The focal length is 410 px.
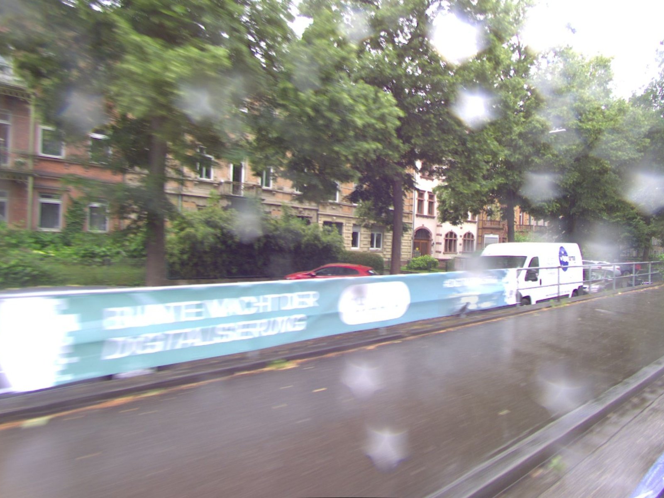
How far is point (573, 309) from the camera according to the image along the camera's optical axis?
28.5 ft

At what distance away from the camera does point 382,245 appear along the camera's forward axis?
37.0m

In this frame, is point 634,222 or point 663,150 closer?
point 663,150

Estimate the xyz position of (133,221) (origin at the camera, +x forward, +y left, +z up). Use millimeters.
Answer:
(11531, 5425, 714)

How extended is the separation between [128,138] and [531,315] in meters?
10.7

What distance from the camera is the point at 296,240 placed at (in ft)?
73.1

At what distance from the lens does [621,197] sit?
23966 millimetres

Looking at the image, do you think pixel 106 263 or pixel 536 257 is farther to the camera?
pixel 106 263

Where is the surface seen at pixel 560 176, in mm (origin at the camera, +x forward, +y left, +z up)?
(22104, -12557, 3840)

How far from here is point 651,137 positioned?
2642 cm

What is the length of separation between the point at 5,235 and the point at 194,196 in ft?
36.2

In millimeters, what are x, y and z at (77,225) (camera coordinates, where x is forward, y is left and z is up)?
(21955, 13178, 1188)

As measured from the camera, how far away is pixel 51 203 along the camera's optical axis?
21.7m

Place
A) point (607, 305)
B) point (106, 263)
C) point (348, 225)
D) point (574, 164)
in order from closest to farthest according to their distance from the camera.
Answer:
1. point (607, 305)
2. point (106, 263)
3. point (574, 164)
4. point (348, 225)

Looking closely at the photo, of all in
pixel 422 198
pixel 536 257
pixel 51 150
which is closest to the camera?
pixel 536 257

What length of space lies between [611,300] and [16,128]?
25.4m

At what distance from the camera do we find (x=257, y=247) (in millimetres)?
20062

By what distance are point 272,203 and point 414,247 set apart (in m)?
16.4

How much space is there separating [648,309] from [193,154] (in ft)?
34.2

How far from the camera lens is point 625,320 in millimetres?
7484

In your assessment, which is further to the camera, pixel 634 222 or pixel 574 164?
pixel 634 222

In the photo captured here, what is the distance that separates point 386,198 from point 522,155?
8089mm

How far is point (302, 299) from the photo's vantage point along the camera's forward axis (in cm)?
489
